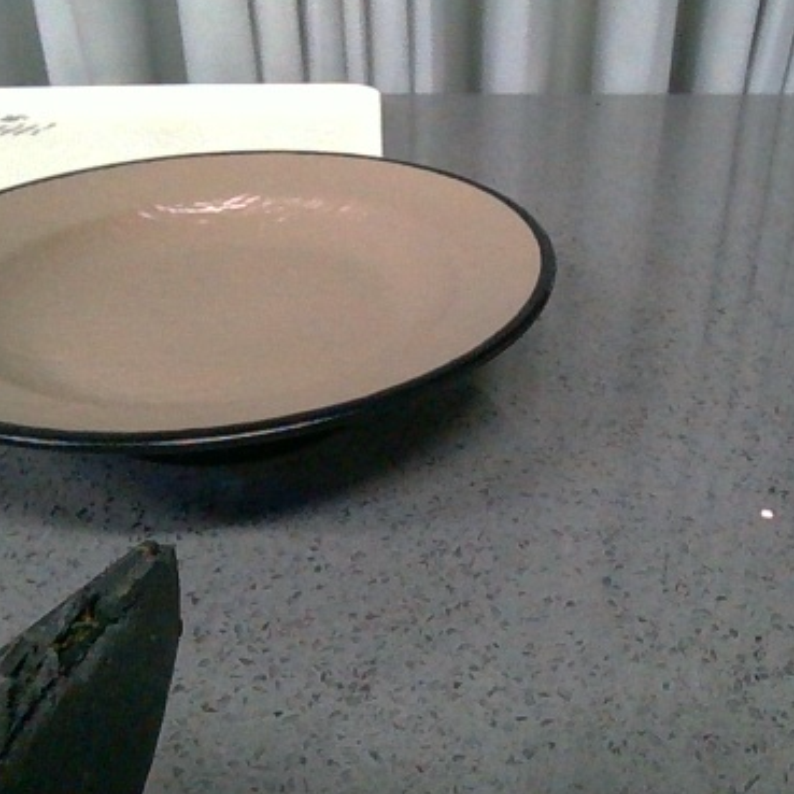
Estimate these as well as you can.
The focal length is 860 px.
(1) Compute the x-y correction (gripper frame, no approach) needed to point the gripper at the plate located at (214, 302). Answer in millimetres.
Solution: 93 left; 68 down
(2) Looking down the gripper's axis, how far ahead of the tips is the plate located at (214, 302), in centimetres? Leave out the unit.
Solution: 21.9
